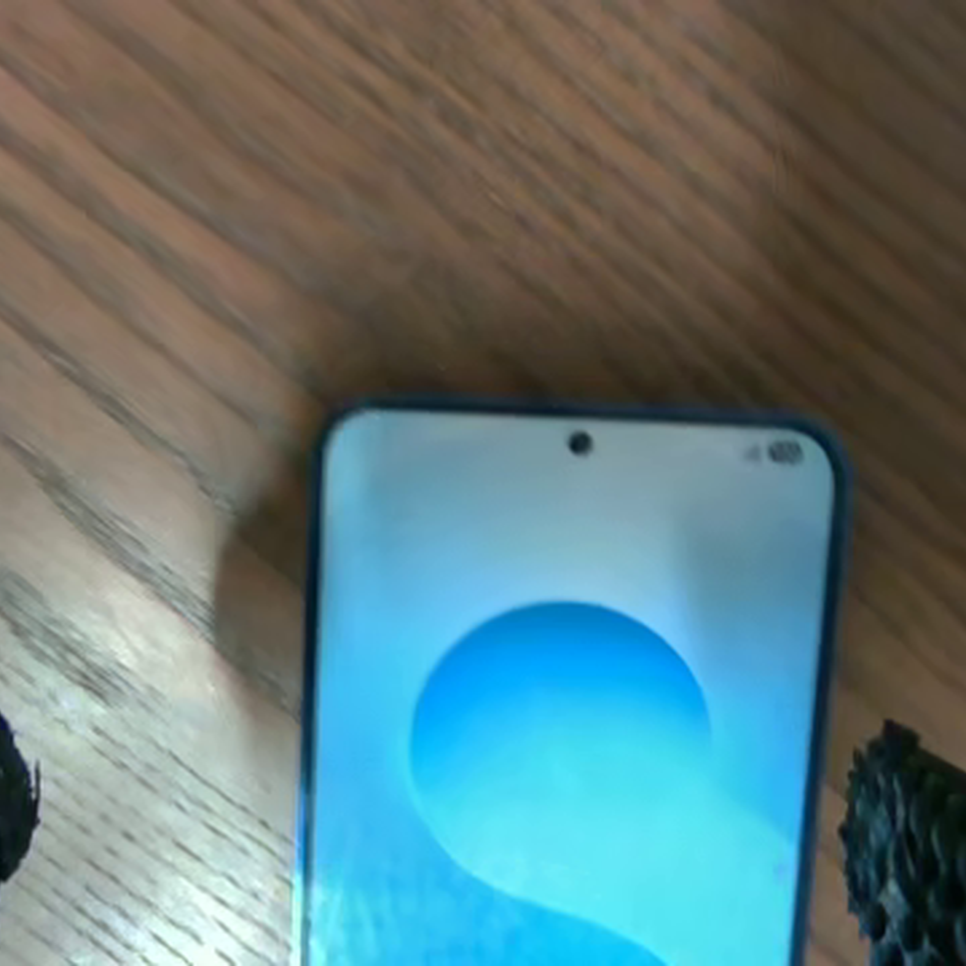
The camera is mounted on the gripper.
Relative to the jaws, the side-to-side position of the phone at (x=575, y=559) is 21 millimeters right.
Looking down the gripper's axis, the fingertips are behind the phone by 38 millimeters.
